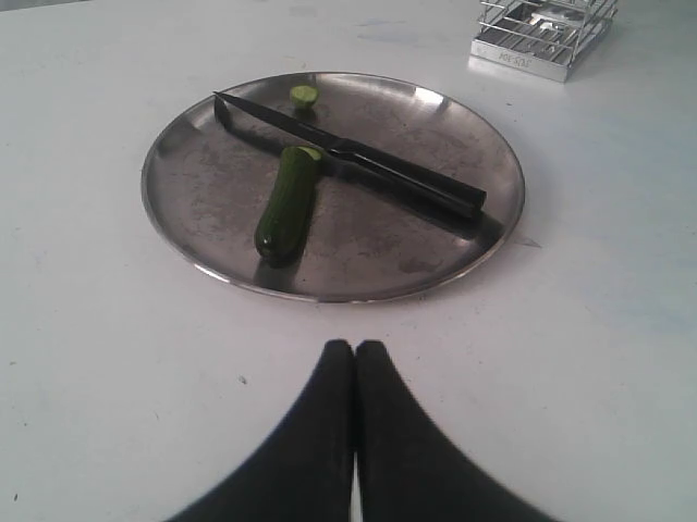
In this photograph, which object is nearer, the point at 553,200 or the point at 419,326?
the point at 419,326

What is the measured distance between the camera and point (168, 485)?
22.4cm

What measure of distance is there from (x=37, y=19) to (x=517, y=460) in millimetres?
625

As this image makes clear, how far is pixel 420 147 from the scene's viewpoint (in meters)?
0.395

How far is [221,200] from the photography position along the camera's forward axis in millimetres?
345

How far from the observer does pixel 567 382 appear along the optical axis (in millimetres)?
267

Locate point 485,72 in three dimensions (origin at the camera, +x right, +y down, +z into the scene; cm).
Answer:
(13.3, -15.9, 51.8)

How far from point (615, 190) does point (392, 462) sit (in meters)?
0.366

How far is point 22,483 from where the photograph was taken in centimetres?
22.2

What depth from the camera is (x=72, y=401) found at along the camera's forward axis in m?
0.249

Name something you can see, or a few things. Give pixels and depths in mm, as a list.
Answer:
- plate [218,196]: 347 mm
- knife [370,163]: 364 mm

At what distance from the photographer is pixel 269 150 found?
385mm

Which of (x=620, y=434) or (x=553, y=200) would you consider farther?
(x=553, y=200)

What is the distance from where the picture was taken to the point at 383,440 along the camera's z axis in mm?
78

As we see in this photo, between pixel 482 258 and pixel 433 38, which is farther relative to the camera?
pixel 433 38

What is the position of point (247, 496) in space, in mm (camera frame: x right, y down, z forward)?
(-12, 30, 63)

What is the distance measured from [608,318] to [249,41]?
16.89 inches

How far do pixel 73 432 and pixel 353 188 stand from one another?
20.9cm
